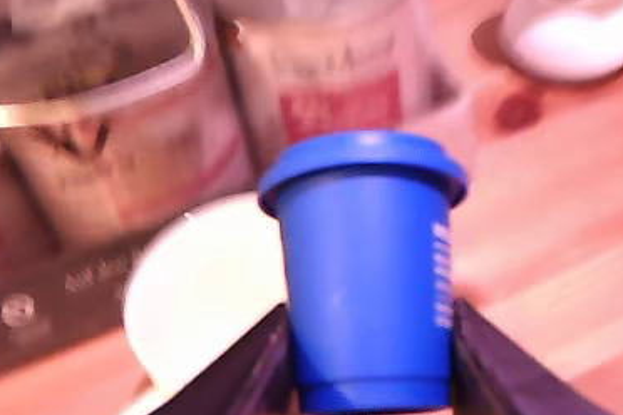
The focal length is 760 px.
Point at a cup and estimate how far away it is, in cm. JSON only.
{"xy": [360, 201], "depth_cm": 11.3}
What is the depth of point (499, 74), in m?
0.463
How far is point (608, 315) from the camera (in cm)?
32.3
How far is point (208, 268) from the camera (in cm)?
29.2
